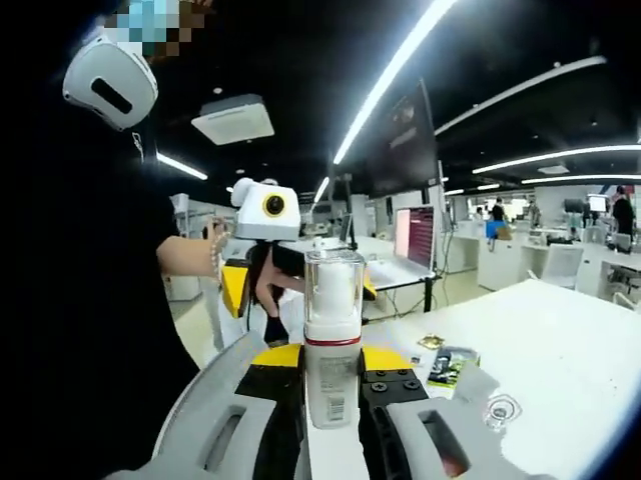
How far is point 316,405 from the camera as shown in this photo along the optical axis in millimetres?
98

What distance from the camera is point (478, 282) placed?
2607 mm

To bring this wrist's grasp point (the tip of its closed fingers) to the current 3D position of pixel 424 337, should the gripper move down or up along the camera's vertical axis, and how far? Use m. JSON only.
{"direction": "down", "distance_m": 0.195}

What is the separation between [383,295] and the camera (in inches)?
87.62

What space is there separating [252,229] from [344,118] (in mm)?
3344

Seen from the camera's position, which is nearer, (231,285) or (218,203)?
(231,285)

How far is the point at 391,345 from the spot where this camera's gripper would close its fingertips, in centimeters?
46.1

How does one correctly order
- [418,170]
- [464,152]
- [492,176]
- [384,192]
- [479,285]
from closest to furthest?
[418,170] → [384,192] → [479,285] → [464,152] → [492,176]

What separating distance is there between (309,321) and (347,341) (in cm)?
2.1

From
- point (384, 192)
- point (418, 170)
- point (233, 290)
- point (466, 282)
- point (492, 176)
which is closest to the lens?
point (233, 290)

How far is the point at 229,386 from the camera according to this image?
0.750 feet

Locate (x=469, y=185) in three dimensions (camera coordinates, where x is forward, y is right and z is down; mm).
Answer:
(4837, 3826, -1814)

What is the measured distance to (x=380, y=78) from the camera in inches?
63.98

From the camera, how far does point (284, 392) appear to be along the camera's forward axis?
0.208 feet

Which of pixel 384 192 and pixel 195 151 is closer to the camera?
pixel 384 192

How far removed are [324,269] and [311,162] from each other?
16.336 feet

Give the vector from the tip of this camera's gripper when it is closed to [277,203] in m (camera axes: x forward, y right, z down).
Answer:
(0.100, -0.073, -0.108)

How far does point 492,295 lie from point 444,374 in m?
0.571

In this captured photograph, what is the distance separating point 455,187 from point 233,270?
20.168 ft

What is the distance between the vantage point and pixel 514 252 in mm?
1846

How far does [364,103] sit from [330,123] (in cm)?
90.8

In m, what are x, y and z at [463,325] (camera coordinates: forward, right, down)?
(0.539, 0.407, 0.237)

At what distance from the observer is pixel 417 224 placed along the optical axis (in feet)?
2.528

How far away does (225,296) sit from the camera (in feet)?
0.626

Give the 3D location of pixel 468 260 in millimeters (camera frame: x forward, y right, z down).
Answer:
(3354, 2519, 196)

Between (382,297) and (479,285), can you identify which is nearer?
(382,297)

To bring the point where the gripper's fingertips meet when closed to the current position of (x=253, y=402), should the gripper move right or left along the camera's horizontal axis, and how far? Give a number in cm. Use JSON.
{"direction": "left", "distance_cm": 3.8}
